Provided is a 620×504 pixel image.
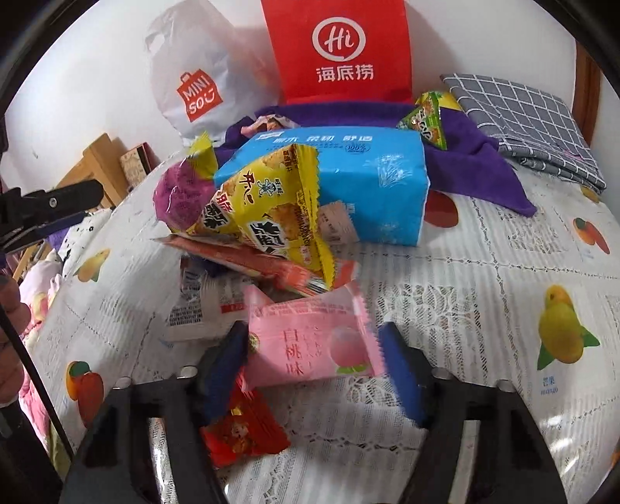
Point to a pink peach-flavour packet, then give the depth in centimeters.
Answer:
(310,349), 10.0 centimeters

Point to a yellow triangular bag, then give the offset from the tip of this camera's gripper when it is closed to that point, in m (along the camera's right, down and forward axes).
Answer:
(267, 209), offset (-0.020, -0.058, -0.038)

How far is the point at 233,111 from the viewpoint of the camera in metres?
0.355

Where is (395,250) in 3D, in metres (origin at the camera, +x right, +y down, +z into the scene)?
(0.056, -0.009, 0.161)

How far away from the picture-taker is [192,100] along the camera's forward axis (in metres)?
0.338

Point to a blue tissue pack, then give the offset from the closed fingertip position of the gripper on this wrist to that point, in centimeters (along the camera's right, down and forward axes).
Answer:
(360, 186), offset (2.7, -8.3, 0.9)

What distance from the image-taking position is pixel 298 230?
0.096 meters

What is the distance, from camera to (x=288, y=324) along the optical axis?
0.346 ft

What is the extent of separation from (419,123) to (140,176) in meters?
0.854

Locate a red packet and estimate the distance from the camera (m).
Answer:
[244, 430], 0.084 m

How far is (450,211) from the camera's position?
0.587 ft

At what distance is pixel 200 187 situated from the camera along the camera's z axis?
0.175m

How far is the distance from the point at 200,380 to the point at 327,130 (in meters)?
0.190

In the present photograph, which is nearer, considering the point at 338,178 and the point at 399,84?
the point at 338,178

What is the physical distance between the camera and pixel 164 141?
57.8cm

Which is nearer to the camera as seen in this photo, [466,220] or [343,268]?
[343,268]

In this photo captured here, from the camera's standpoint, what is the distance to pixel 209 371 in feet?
0.228

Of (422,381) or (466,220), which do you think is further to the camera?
(466,220)

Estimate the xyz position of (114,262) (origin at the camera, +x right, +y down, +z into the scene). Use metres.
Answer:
(-0.243, -0.001, 0.212)

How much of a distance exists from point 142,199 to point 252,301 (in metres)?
0.338

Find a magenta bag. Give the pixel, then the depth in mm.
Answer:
(178,194), 171 mm

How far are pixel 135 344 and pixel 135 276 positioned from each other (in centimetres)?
8.2
